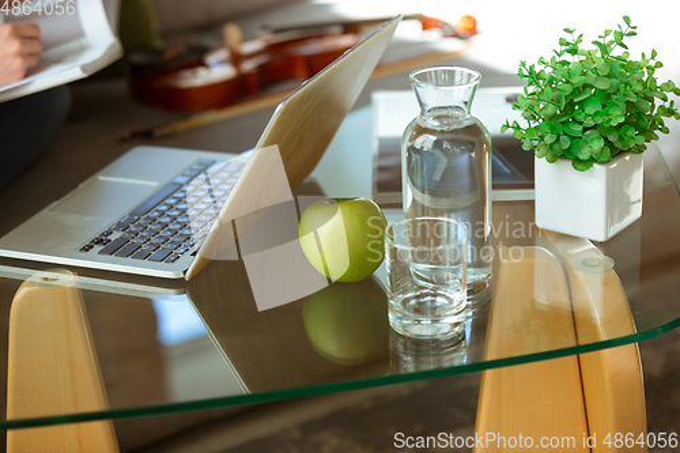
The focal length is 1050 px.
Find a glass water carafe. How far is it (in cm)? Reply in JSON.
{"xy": [450, 162], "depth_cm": 87.2}
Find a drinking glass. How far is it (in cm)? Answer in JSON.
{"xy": [426, 276], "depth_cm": 81.7}
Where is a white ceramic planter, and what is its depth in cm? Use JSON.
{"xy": [589, 196], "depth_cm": 90.2}
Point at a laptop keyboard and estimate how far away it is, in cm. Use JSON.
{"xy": [170, 215], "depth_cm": 100.6}
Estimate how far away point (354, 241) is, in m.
0.871
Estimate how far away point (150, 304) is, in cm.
87.4
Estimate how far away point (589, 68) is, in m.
0.885
